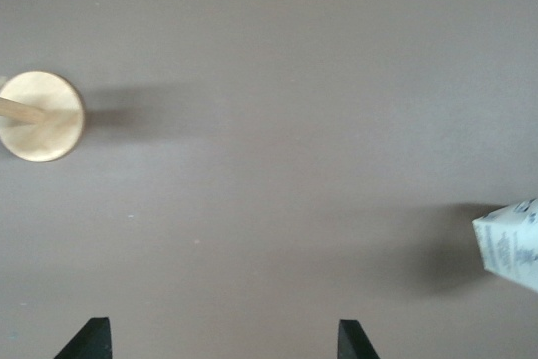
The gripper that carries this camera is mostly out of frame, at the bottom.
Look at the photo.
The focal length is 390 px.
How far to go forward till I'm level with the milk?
approximately 280mm

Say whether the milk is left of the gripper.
no

